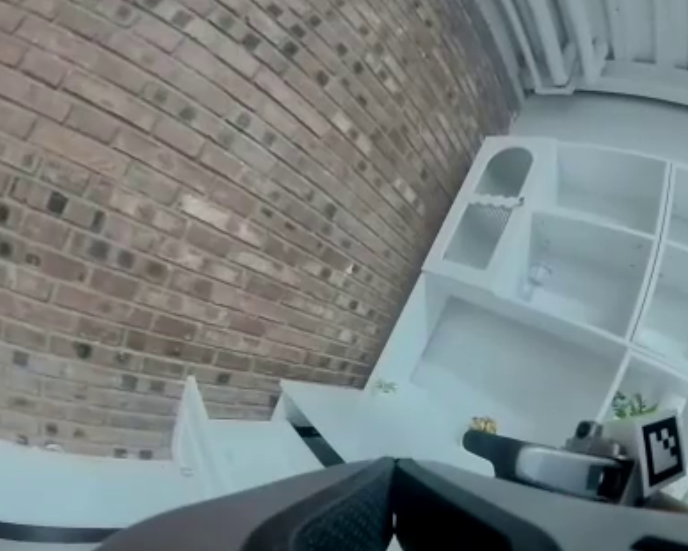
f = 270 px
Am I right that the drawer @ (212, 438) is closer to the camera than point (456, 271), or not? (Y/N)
Y

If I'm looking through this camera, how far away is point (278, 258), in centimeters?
78.3 centimeters

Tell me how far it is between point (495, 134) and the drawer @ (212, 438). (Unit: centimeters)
170.9 centimeters

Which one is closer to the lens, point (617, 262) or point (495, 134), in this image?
point (617, 262)

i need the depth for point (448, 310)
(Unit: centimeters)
110.8 centimeters

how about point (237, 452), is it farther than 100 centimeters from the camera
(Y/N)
N

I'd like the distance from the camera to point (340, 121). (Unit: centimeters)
78.7 centimeters

